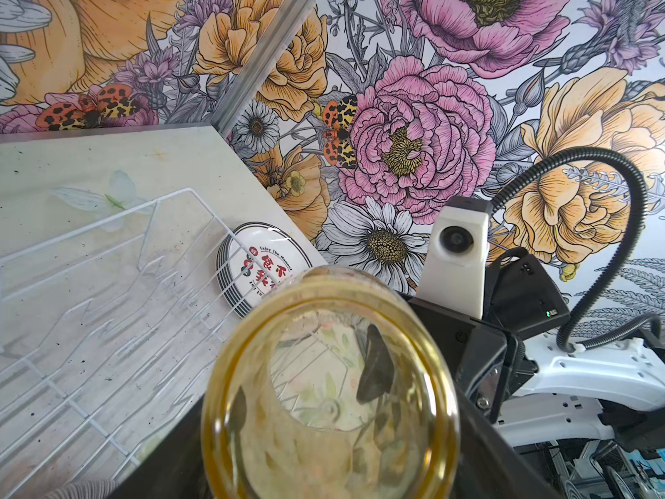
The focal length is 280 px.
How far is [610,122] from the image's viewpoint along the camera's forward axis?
51.3 cm

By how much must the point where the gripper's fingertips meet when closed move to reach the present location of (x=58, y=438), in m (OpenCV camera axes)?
(-0.250, 0.114, 0.166)

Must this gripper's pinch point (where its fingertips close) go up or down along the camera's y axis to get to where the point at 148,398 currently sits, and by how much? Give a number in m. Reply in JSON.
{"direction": "down", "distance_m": 0.110}

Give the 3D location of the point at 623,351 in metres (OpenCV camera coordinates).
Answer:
(0.358, 0.116, 0.350)

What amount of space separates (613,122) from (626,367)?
0.429 meters

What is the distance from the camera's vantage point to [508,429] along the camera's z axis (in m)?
0.429

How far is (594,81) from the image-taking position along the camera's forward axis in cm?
49.7

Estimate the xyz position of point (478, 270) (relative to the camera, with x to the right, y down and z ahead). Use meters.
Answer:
(0.097, 0.012, 0.187)

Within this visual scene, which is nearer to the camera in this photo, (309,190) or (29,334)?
(29,334)

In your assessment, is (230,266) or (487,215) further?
(230,266)

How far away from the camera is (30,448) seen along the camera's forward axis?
0.248 metres

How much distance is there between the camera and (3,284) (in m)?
0.286

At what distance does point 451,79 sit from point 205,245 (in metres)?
0.565

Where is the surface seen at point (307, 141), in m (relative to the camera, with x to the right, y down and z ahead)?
(-0.063, -0.256, 0.697)

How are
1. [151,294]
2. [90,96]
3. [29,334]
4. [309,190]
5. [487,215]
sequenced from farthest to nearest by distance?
[309,190] > [90,96] > [151,294] > [29,334] > [487,215]

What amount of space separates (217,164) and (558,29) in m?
0.697

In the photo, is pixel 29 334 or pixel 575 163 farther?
pixel 575 163

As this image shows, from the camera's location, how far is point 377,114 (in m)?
0.626

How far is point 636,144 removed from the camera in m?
0.515

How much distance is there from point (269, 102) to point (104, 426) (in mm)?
652

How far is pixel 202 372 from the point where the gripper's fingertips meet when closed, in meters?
0.347

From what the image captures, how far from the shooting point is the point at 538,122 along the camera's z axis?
54.4 cm

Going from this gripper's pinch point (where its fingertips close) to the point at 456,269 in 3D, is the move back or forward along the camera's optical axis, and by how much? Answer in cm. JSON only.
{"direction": "forward", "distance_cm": 9.7}

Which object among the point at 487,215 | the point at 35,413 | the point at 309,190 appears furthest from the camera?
the point at 309,190

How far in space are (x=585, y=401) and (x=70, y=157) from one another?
2.600 feet

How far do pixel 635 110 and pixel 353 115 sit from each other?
0.519 metres

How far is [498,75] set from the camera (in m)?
0.534
